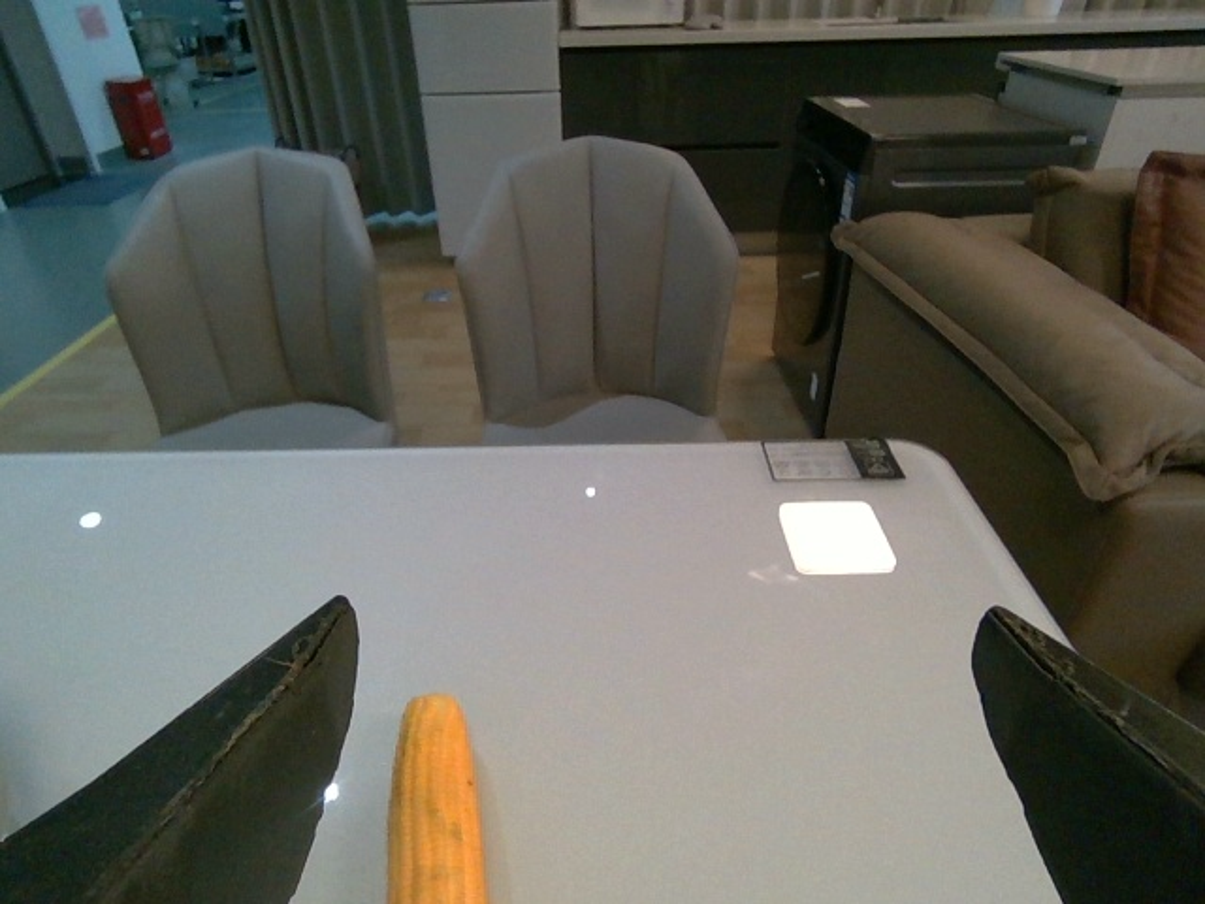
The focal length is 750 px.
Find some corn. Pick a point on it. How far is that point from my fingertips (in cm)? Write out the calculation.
Where the fingertips would meet: at (662, 628), depth ≈ 10.0 cm
Corn: at (435, 812), depth ≈ 39.0 cm
Forward = object depth − fingertip depth = 39.0 − 10.0 = 29.0 cm
Right of the fingertips ≈ -9.5 cm
Down from the fingertips ≈ 16.2 cm
Total distance = √(forward² + right² + down²) = √(29.0² + (-9.5)² + 16.2²) = 34.5 cm
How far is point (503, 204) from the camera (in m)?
1.157
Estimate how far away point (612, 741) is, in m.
0.500
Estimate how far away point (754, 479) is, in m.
0.773
